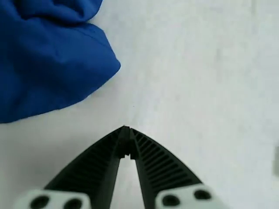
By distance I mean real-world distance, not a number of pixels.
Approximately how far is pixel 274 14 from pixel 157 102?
4.53 inches

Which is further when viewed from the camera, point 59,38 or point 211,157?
point 211,157

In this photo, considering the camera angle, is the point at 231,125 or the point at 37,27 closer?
the point at 37,27

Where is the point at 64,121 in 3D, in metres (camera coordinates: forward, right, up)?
(0.182, -0.069, -0.016)

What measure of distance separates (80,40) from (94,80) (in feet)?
0.099

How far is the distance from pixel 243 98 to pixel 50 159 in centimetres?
18.1

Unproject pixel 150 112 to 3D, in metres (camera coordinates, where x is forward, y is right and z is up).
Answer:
(0.172, 0.010, -0.008)

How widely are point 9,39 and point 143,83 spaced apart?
0.100 meters

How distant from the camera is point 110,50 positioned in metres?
0.155

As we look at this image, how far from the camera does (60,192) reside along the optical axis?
0.247ft

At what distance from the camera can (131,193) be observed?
0.181m

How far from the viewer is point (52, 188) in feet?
0.259

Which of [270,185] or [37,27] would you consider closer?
[37,27]

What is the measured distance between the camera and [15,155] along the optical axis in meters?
0.191

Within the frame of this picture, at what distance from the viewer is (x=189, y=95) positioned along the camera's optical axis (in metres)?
0.167

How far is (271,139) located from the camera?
0.164 metres

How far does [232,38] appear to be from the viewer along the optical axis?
6.25 inches
